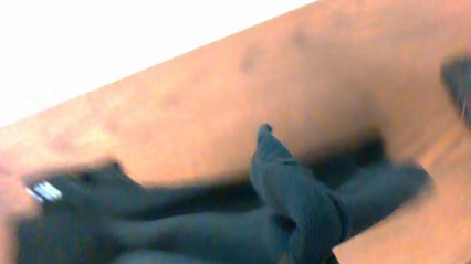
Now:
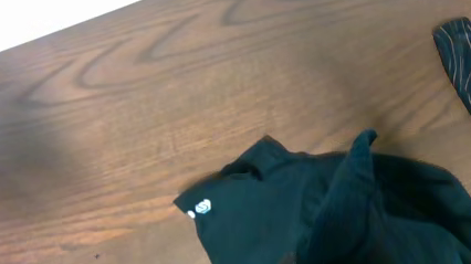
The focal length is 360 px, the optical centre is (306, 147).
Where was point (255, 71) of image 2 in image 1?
[274, 114]
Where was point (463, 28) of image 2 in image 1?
[468, 68]
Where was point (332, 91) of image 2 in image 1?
[346, 130]
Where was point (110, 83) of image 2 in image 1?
[141, 131]
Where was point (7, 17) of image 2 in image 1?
[55, 76]
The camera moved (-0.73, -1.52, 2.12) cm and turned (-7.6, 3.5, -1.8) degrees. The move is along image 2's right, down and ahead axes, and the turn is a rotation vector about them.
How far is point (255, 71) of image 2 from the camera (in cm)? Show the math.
Same point in image 1: (274, 114)
Lens distortion: small
Corrected for the turn = (274, 114) rotated by (7.6, -3.5, 1.8) degrees = (253, 63)
Parallax in y = 63 − 71 = -8 px, too small to triangulate
Depth ≈ 50.4 cm
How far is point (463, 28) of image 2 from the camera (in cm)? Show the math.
Same point in image 1: (468, 68)
Lens distortion: small
Corrected for the turn = (468, 68) rotated by (7.6, -3.5, 1.8) degrees = (451, 24)
Parallax in x = 451 − 463 = -12 px
Pixels from centre = 451 − 306 = 145 px
Depth = (focal length × move right − pixels from centre × move ahead) / parallax = (360 × (-0.73) − 145 × 2.12) / (-12) = (-262.8 − 307.4) / (-12) = -570.2 / (-12) = 47.5 cm
